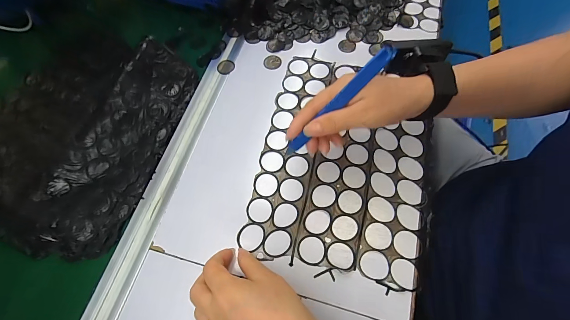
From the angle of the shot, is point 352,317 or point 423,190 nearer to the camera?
point 352,317

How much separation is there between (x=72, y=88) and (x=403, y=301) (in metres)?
0.55

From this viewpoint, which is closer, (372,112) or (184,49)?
(372,112)

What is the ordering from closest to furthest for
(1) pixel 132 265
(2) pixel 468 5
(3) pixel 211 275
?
(3) pixel 211 275 → (1) pixel 132 265 → (2) pixel 468 5

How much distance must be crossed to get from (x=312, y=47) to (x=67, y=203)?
40.6 cm

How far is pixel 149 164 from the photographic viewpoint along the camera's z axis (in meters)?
0.39

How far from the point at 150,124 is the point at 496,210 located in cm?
43.0

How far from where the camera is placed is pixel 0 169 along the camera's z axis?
15.24 inches

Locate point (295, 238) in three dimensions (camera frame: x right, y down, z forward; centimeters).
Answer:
(1.2, 9.2, 33.2)

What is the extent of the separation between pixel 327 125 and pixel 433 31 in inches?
12.29

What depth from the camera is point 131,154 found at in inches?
15.36

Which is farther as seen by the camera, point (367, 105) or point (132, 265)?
point (132, 265)

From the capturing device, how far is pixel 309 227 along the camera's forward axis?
0.34 m

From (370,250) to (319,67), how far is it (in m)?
0.27

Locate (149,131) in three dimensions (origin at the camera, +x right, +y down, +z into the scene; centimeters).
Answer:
(-19.2, -4.0, 40.2)

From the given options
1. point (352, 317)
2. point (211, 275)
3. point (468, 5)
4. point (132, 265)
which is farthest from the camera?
point (468, 5)

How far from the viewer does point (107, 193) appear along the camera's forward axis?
36.6 cm

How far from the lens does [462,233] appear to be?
0.999 ft

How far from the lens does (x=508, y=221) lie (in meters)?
0.26

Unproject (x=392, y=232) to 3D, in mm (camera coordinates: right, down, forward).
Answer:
(125, 84, 330)

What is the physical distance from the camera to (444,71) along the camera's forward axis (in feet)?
0.94

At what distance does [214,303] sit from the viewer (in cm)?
25.5

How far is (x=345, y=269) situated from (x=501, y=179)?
0.19m
